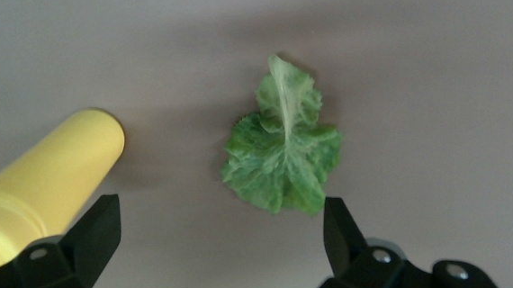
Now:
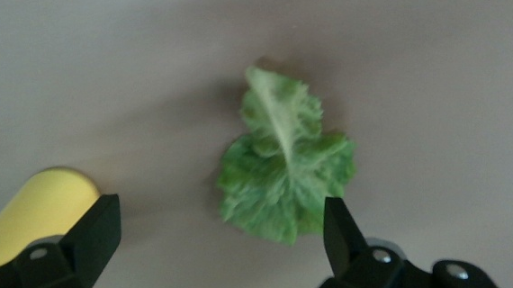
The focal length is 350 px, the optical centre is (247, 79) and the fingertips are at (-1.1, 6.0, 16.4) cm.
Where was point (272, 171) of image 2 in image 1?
[271, 146]
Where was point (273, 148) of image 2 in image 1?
[276, 126]
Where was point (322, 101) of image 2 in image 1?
[323, 96]
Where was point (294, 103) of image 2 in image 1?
[301, 91]
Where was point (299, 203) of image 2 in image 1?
[288, 178]
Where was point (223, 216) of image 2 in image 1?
[223, 177]
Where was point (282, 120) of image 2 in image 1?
[288, 104]
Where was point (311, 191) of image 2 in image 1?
[300, 169]
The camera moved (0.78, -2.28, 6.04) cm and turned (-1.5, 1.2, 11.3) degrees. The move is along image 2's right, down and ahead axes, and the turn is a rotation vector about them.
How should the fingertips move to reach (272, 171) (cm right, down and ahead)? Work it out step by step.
Match in image 1: (271, 146)
Lens distortion: small
Corrected for the turn = (271, 146) rotated by (1.5, -1.2, -11.3) degrees = (275, 131)
Shift in y = 131 − 171 = -40 px
Pixels from centre = 131 − 79 = 52 px
Depth = (focal length × move down − pixels from centre × move ahead) / shift = (350 × (-2.28) − 52 × 6.04) / (-40) = (-798 − 314.08) / (-40) = -1112.08 / (-40) = 27.8 cm
Right of the camera = (x − centre x) × depth / focal length = (272 − 247) × 27.8 / 350 = 2.0 cm
Down from the camera = (y − centre y) × depth / focal length = (171 − 79) × 27.8 / 350 = 7.3 cm
From the fingertips = (right, down, depth) − fingertips = (2.0, 7.3, 27.8) − (-1.1, 6.0, 16.4) = (3.1, 1.3, 11.4) cm
Would the fingertips close on that exact spot? no
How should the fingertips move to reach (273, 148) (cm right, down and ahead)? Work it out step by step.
Match in image 1: (276, 126)
Lens distortion: small
Corrected for the turn = (276, 126) rotated by (1.5, -1.2, -11.3) degrees = (276, 111)
Shift in y = 111 − 148 = -37 px
Pixels from centre = 111 − 79 = 32 px
Depth = (focal length × move down − pixels from centre × move ahead) / shift = (350 × (-2.28) − 32 × 6.04) / (-37) = (-798 − 193.28) / (-37) = -991.28 / (-37) = 26.8 cm
Right of the camera = (x − centre x) × depth / focal length = (273 − 247) × 26.8 / 350 = 2.0 cm
Down from the camera = (y − centre y) × depth / focal length = (148 − 79) × 26.8 / 350 = 5.3 cm
From the fingertips = (right, down, depth) − fingertips = (2.0, 5.3, 26.8) − (-1.1, 6.0, 16.4) = (3.1, -0.7, 10.4) cm
Would the fingertips close on that exact spot? no
